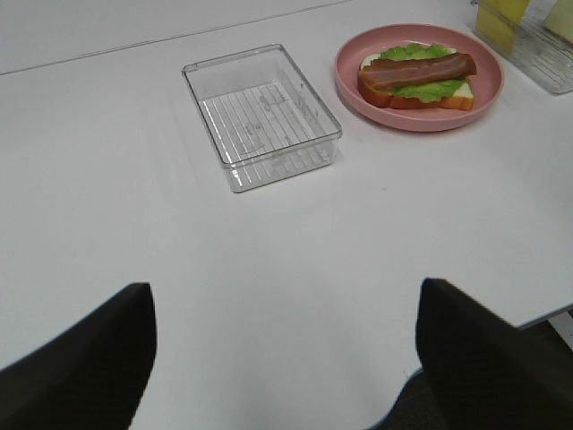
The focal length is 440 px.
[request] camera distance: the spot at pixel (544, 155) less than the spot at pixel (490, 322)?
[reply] No.
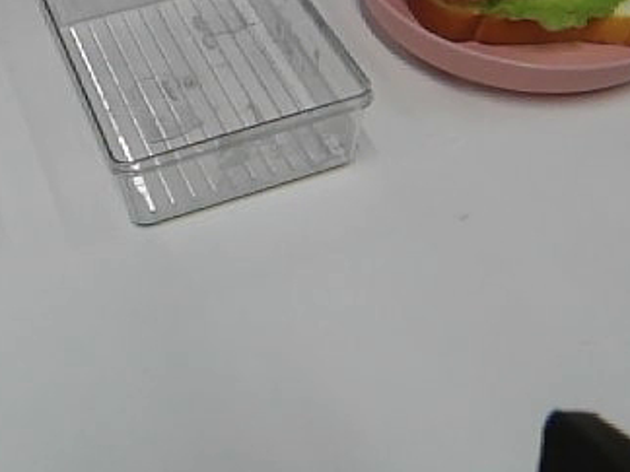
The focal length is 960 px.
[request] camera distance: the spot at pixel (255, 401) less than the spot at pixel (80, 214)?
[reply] Yes.
